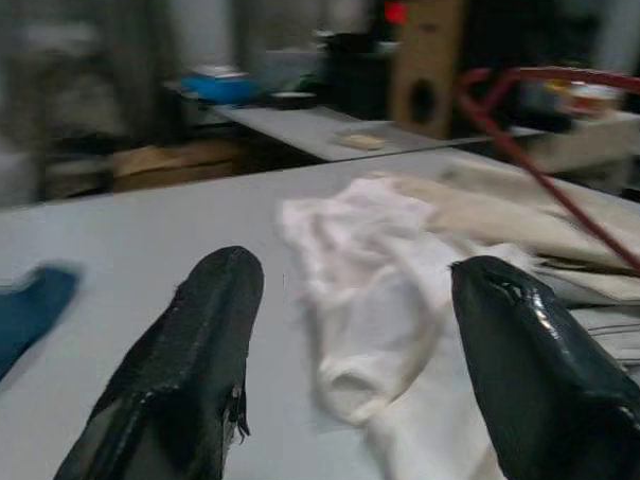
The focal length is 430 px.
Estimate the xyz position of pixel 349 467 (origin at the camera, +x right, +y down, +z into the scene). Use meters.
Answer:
(0.018, 0.140, 0.262)

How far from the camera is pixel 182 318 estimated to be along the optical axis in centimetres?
6.9

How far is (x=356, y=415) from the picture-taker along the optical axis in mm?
291

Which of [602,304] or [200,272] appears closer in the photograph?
[200,272]

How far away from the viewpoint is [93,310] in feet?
1.303

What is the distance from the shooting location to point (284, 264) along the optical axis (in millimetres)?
485

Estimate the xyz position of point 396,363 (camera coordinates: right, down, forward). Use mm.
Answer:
(57, 92, 317)

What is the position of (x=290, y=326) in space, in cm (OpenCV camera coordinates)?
(-2.6, 7.8, 38.5)

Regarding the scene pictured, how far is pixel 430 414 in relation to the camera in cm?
27.7

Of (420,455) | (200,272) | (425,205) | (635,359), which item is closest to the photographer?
(200,272)

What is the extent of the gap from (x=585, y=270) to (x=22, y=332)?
536 millimetres

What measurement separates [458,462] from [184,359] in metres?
0.245

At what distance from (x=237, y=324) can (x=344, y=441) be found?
0.754 feet

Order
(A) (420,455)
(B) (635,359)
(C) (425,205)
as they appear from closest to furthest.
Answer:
(A) (420,455)
(B) (635,359)
(C) (425,205)

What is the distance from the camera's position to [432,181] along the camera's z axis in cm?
62.1

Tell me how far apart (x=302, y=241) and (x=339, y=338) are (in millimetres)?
206

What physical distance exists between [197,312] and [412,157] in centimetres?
85.1

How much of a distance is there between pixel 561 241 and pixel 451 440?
300mm

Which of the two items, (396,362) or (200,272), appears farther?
(396,362)

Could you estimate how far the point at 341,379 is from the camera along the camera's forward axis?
306 mm

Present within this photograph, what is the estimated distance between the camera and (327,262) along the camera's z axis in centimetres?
46.2

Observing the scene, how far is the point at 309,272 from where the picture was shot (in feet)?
1.504

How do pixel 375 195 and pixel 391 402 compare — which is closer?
pixel 391 402
